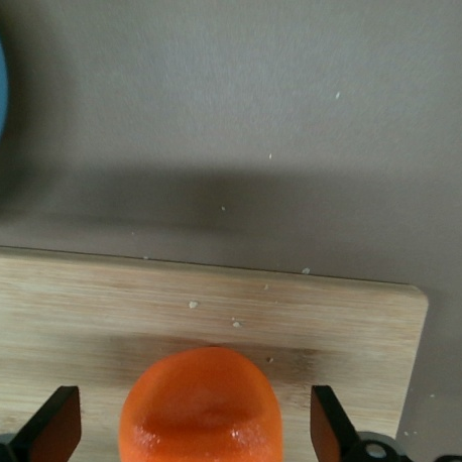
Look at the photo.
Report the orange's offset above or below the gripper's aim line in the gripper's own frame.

Down by 0.004 meters.

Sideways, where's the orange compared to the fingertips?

Right by 0.003 meters.

